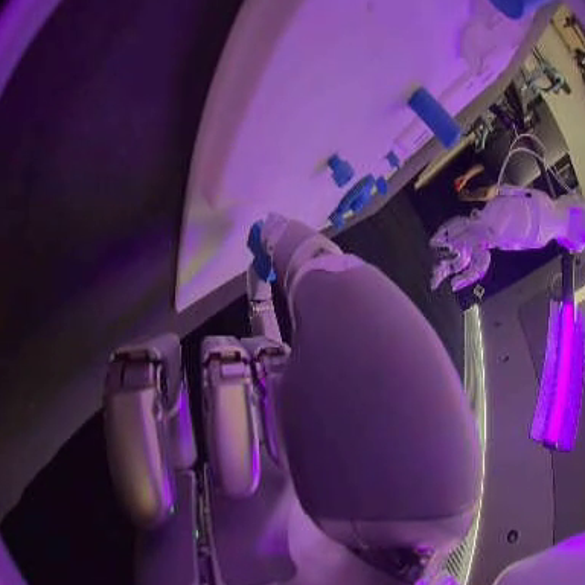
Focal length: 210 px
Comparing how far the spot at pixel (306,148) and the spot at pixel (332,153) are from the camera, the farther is the spot at pixel (332,153).
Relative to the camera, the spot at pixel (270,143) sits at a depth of 0.07m.
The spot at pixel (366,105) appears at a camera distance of 0.09m.
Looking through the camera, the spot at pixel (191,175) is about 0.08m away.
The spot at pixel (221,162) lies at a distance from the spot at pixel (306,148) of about 0.04m.
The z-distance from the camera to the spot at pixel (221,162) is 0.07m.
